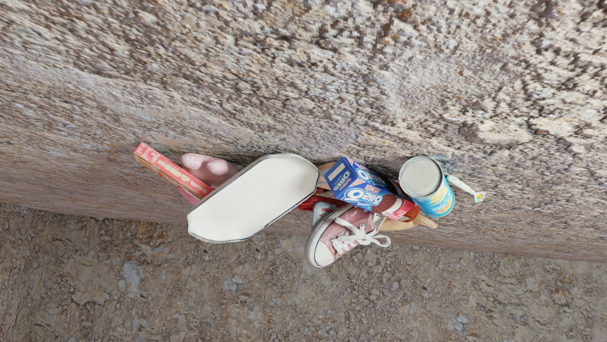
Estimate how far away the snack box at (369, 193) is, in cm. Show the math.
Opposite edges: (320, 170), (415, 218)
Actual span across the line of sight ≈ 19.6 cm
Span in pixels = √((415 − 320)² + (218 − 170)²) = 106 px
Focal length ≈ 440 px
Distance = focal length × actual span ÷ span in pixels = 440 × 19.6 ÷ 106 = 81.4 cm
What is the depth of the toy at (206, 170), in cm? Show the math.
Opposite edges: (185, 153), (227, 180)
Actual span across the line of sight ≈ 9.5 cm
Span in pixels = √((227 − 185)² + (180 − 153)²) = 50 px
Distance = focal length × actual span ÷ span in pixels = 440 × 9.5 ÷ 50 = 83.6 cm
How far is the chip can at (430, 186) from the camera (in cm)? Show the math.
Opposite edges: (406, 161), (451, 210)
Actual span across the line of sight ≈ 11.9 cm
Span in pixels = √((451 − 406)² + (210 − 161)²) = 67 px
Distance = focal length × actual span ÷ span in pixels = 440 × 11.9 ÷ 67 = 78.1 cm
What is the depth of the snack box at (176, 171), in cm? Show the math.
Opposite edges: (135, 149), (204, 197)
Actual span across the line of sight ≈ 15.8 cm
Span in pixels = √((204 − 135)² + (197 − 149)²) = 84 px
Distance = focal length × actual span ÷ span in pixels = 440 × 15.8 ÷ 84 = 82.8 cm
